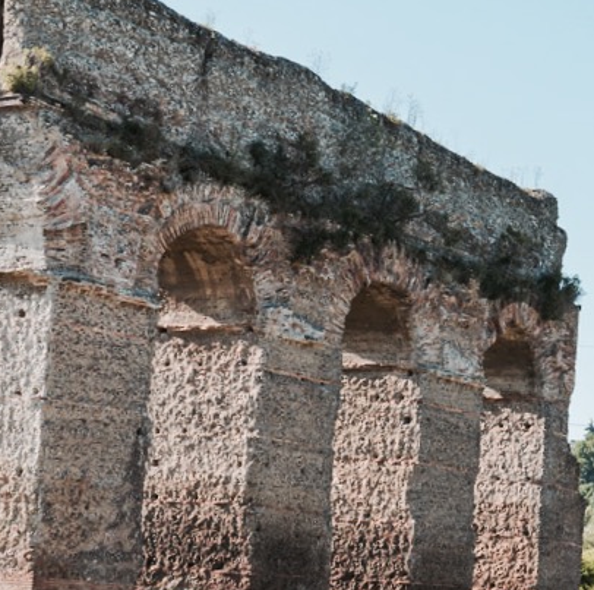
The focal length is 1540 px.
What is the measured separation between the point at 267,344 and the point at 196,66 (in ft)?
10.4

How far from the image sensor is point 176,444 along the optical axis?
58.2 feet

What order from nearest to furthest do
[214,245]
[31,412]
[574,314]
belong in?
1. [31,412]
2. [214,245]
3. [574,314]

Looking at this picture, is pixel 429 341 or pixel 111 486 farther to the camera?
pixel 429 341

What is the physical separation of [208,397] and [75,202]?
3582 millimetres

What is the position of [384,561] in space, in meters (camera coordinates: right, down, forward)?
(1.12, 3.41, 19.69)

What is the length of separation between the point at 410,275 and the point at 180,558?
4.84 meters

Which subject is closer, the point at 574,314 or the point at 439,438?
the point at 439,438

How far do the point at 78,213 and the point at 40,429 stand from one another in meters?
2.12

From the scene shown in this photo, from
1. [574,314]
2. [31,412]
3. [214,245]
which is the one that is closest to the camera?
[31,412]

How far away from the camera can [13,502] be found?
1446cm

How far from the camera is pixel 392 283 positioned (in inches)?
764

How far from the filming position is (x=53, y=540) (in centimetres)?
1438

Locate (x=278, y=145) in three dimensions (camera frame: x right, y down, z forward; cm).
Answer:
(-21, -171, 1781)

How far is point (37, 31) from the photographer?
15088mm

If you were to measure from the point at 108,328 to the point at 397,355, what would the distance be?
5968 mm

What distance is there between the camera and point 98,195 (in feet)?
49.7

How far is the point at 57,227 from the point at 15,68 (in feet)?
5.20

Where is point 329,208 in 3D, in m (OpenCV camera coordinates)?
(0.39, -1.02, 18.37)

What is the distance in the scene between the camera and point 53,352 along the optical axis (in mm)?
14574

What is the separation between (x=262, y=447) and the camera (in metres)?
17.1

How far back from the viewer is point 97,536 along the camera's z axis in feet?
48.4
